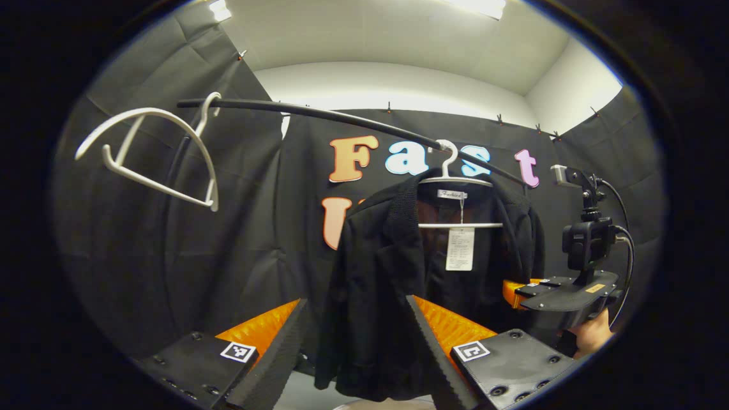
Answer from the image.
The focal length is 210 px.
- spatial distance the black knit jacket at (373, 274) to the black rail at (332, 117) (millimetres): 308
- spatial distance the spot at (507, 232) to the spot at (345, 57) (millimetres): 2069
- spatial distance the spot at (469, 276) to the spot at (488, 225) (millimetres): 108
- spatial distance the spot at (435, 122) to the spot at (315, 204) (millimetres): 932
